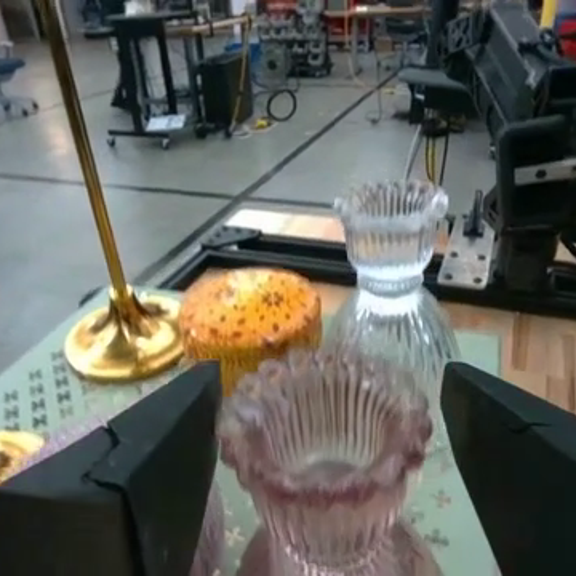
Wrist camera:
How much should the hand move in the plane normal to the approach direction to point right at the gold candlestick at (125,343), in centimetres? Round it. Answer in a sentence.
The in-plane displacement from the gripper axis to the gold candlestick at (125,343) amounts to 9cm left and 5cm down.
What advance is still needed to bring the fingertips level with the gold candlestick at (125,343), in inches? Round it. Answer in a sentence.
Ignoring sideways offset, the gold candlestick at (125,343) is ahead of the fingertips along the gripper's pointing direction by 5in.
